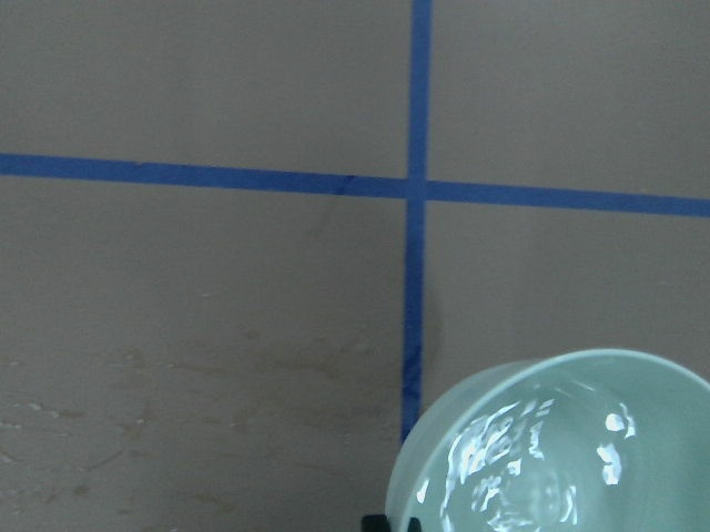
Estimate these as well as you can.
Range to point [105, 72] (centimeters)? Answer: about 23.9 cm
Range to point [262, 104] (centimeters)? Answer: about 24.8 cm
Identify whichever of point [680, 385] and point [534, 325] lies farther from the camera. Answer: point [534, 325]
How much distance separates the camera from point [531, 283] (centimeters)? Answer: about 26.8 cm
